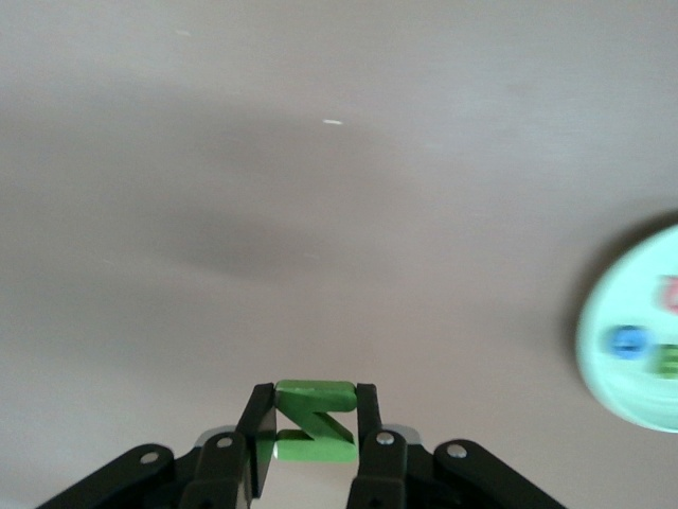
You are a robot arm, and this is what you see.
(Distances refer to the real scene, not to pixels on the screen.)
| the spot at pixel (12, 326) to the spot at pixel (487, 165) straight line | 47.6 cm. |
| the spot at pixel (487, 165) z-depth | 32.5 cm. |
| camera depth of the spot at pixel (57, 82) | 33.1 cm. |
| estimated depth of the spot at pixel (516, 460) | 40.9 cm. |
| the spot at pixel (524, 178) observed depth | 32.6 cm. |
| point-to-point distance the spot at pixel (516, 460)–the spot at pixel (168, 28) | 49.9 cm. |
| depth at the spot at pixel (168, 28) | 31.2 cm. |
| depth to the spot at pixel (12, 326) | 40.8 cm. |
